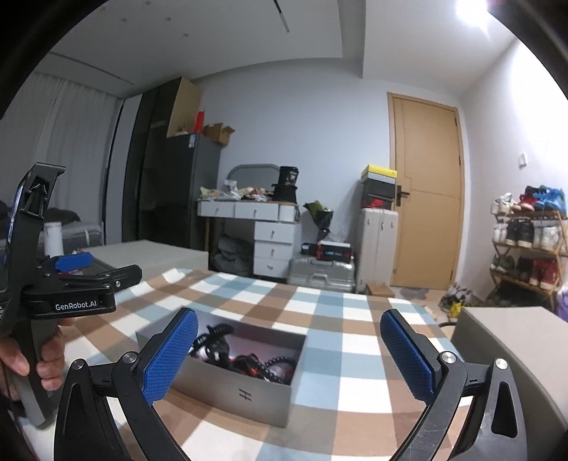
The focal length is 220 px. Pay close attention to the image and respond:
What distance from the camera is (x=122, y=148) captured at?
2126mm

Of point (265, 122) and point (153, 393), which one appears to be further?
point (265, 122)

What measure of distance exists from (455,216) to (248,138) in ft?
7.93

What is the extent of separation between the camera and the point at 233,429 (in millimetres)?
149

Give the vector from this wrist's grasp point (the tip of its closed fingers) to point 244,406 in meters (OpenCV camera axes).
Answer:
(-0.045, 0.114, 0.034)

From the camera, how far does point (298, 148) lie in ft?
6.89

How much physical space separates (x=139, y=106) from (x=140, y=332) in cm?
334.5

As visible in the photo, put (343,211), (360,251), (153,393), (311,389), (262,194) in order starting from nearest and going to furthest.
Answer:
(153,393)
(311,389)
(360,251)
(262,194)
(343,211)

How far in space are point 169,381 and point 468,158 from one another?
9.036ft

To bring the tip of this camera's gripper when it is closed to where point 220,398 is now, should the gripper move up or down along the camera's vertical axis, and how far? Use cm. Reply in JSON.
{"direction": "down", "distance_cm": 11.2}

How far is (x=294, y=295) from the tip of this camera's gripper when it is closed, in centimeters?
42.2

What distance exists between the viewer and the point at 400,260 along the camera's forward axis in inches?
79.96

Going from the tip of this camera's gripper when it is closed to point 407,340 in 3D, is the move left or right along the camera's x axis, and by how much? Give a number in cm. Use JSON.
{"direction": "right", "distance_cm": 4.8}

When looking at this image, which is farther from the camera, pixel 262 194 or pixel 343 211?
pixel 343 211

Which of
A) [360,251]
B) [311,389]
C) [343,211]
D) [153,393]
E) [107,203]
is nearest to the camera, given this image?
[153,393]

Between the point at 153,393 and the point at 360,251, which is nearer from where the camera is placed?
the point at 153,393

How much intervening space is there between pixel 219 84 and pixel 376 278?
9.620 feet

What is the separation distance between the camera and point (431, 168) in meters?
1.82

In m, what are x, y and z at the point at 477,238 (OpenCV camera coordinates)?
(1.853, -0.085, 1.580)

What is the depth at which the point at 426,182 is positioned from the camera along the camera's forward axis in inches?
73.19

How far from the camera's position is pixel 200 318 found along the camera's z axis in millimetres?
271

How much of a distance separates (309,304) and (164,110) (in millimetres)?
2756

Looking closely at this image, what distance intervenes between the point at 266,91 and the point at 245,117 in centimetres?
40.8

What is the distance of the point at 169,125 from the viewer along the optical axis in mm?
1926

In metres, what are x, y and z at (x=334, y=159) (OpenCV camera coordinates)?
(0.444, -0.873, 2.038)

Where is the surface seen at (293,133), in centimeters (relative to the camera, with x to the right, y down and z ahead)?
(3.4, -119.2, 209.0)

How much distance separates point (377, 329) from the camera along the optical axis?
14.83 inches
